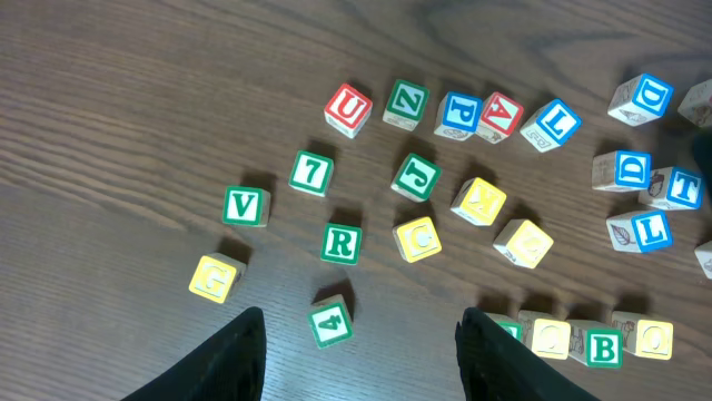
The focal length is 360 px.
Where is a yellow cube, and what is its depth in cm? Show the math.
Position in the image: (416, 235)
Opposite edges: (410, 222), (424, 258)
Span in the image = sqrt((424 - 410)^2 + (258 - 222)^2) = 39 px
Actual span: about 3.0 cm
Distance = focal length * actual span / span in the image = 360 * 3.0 / 39 = 27.7 cm
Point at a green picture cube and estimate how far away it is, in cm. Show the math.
Position in the image: (339, 245)
Opposite edges: (322, 241), (360, 247)
Span in the image = sqrt((360 - 322)^2 + (247 - 241)^2) = 38 px
Actual span: about 3.0 cm
Distance = focal length * actual span / span in the image = 360 * 3.0 / 38 = 28.4 cm
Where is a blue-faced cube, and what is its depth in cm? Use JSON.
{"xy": [643, 95], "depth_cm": 30.6}
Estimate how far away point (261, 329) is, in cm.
9.4
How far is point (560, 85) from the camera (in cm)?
33.6
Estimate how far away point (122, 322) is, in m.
0.308
